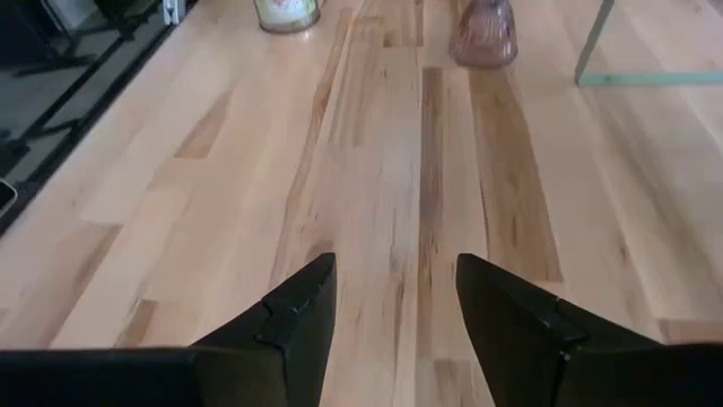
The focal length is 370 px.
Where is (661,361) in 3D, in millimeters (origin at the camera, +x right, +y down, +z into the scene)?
(34, 18, 42)

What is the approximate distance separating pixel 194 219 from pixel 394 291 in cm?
16.0

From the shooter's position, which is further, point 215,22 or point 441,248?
point 215,22

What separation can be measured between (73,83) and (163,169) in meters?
2.502

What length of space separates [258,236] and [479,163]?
0.580 ft

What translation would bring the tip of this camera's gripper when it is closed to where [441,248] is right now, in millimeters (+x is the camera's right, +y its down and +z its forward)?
(38, 11, 134)

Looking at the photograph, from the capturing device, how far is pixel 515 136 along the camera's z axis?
301 millimetres

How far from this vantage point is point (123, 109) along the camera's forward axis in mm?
369

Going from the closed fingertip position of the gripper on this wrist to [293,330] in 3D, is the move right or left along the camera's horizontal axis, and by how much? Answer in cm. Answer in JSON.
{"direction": "left", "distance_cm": 2.3}

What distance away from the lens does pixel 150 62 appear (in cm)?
42.3

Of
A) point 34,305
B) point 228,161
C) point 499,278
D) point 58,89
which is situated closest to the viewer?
point 499,278

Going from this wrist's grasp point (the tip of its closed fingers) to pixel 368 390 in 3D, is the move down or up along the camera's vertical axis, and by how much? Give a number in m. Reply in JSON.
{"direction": "down", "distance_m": 0.081}

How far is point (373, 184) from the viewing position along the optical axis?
0.282 m

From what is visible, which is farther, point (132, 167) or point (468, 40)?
point (468, 40)

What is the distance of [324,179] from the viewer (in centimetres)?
28.9

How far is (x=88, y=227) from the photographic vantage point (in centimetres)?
27.7

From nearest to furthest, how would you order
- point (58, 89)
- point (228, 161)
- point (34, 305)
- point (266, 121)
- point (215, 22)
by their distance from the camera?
point (34, 305) → point (228, 161) → point (266, 121) → point (215, 22) → point (58, 89)

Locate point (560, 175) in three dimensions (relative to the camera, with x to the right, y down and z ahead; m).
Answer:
(0.144, -0.021, 0.273)

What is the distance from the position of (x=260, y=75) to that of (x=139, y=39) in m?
0.203

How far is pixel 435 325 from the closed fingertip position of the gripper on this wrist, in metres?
0.119

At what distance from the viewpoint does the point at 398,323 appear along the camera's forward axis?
0.215 metres

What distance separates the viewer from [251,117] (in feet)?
1.131

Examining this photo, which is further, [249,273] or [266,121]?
[266,121]

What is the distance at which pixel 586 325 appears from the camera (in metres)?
0.064

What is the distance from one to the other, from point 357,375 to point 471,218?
0.419 feet

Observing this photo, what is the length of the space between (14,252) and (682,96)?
1.816 ft

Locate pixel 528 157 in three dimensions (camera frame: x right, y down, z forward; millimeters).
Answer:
(126, -36, 286)
